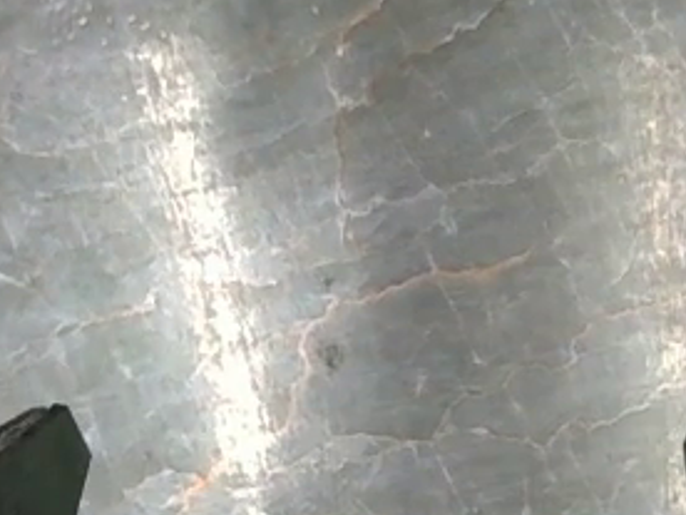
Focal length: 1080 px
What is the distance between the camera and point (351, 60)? about 0.336m
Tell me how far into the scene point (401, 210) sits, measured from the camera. about 0.349m
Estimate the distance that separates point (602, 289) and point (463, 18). about 0.101m
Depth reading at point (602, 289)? about 0.357m
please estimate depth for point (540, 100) about 0.340m
